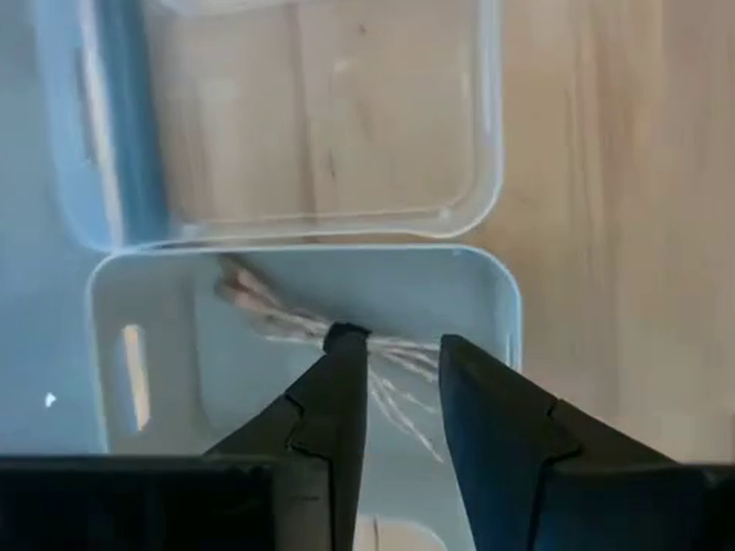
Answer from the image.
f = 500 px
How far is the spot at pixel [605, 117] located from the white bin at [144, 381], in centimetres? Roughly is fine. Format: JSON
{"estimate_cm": 27}
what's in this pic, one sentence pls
A wrist-camera view of dark gripper fingers over a pale plastic bin holding a tied bundle of light, string-like strands, with a clear bin next to it on a wooden surface.
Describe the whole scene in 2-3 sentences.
Two plastic bins sit next to each other on a light wood surface, a clear, empty-looking one at the top and a pale bluish-grey one below it. The lower bin holds a bundle of beige, string-like strands held together by a dark band. Two black gripper fingers reach in from the bottom of the frame, and the left side of the view is blue.
